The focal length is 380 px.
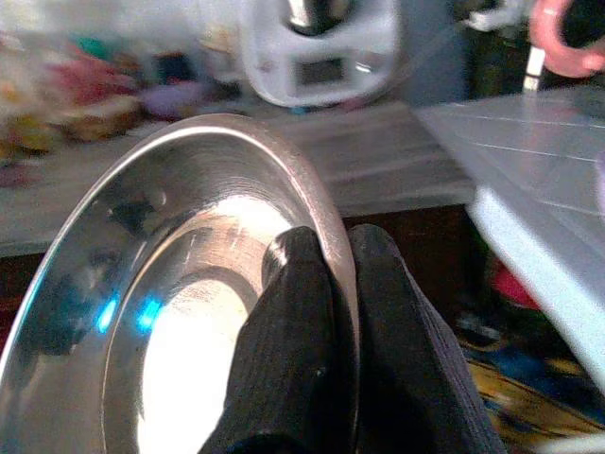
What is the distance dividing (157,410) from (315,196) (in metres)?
0.115

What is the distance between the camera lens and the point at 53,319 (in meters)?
0.162

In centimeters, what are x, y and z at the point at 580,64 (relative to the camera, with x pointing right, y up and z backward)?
(40.1, 22.6, -55.0)

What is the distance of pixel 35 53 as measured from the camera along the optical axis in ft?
2.956

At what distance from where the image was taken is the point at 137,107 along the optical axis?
2.664 feet

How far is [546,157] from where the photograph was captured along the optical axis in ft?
1.243

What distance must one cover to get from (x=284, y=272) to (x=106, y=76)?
3.064 feet

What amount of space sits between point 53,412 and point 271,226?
117 millimetres

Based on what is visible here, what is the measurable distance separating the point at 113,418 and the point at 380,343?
14.5cm

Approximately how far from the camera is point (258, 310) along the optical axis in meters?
0.069

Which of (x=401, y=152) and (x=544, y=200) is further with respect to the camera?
(x=401, y=152)

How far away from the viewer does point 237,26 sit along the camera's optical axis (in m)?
0.854

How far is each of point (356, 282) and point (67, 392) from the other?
14.8cm

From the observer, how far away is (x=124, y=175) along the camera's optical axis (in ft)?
0.487

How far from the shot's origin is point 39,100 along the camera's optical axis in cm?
80.7

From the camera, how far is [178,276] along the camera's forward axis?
16.6cm

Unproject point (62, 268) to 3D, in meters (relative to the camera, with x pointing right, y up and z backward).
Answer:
(-0.103, -0.020, -0.163)

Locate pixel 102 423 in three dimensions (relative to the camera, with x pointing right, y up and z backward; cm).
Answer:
(-8.3, -8.3, -15.8)

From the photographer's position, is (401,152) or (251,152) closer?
(251,152)

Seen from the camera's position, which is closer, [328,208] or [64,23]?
[328,208]

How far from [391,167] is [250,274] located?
0.320 metres

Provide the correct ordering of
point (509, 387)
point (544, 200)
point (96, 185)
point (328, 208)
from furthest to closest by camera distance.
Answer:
point (509, 387), point (544, 200), point (96, 185), point (328, 208)

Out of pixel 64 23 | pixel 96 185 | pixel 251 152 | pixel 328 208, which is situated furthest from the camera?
pixel 64 23
